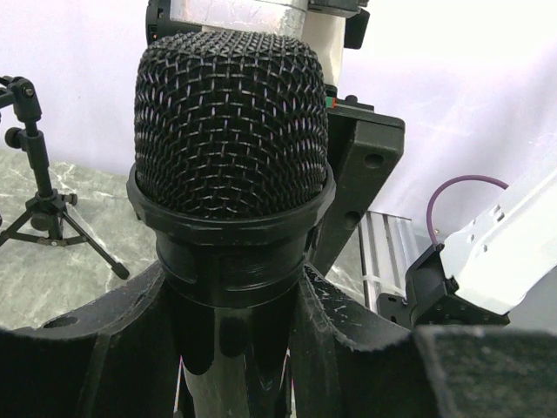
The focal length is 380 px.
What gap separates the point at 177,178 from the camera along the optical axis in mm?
76

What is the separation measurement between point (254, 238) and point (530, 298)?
2.049ft

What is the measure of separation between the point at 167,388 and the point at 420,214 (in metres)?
0.615

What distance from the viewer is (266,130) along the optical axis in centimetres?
7.3

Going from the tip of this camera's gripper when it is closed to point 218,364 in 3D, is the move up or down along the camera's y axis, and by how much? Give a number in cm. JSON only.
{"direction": "down", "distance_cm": 2.9}

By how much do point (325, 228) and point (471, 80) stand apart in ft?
1.491

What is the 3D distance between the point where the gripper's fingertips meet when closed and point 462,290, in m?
0.246

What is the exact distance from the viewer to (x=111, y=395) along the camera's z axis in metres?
0.068

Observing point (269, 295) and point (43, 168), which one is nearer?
point (269, 295)

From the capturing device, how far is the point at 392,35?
0.500 m

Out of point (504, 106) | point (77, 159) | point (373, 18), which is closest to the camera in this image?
point (373, 18)

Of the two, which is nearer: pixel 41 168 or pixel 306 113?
pixel 306 113

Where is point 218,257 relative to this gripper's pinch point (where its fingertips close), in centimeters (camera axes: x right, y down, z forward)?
(0.2, -0.7, -6.4)

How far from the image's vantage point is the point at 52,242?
443 millimetres

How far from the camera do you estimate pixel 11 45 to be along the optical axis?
1.787 feet

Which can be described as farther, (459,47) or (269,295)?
(459,47)

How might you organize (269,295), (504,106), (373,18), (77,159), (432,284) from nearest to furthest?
(269,295) → (432,284) → (373,18) → (504,106) → (77,159)

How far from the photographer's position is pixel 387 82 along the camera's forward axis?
53.5cm

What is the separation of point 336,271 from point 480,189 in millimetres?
283

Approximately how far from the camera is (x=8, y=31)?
0.533 metres

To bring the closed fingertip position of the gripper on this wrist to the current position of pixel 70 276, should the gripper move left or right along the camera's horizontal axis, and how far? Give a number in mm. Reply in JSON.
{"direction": "left", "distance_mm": 234}

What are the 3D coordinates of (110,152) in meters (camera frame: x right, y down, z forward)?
(-0.292, -0.098, 0.637)

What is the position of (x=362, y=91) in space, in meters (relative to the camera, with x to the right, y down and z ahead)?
(0.119, -0.168, 0.547)

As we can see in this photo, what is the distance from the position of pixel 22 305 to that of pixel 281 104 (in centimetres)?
44.2

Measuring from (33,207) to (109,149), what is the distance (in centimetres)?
25.3

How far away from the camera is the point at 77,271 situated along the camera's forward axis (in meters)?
0.440

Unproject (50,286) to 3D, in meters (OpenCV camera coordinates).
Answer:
(-0.265, 0.090, 0.416)
